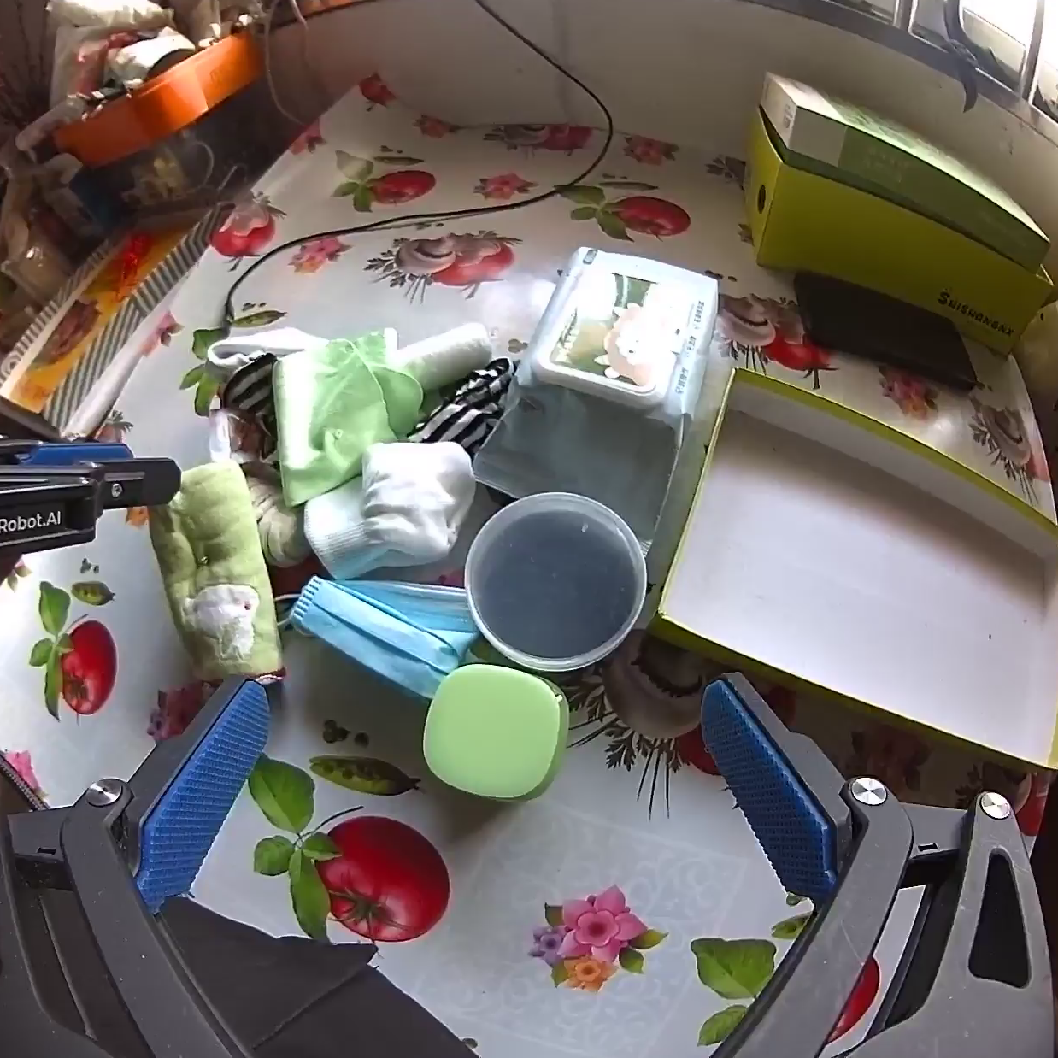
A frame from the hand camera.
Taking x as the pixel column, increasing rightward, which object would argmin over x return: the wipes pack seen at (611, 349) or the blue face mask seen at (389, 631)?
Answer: The blue face mask
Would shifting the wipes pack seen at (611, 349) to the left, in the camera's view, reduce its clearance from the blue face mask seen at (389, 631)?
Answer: Yes
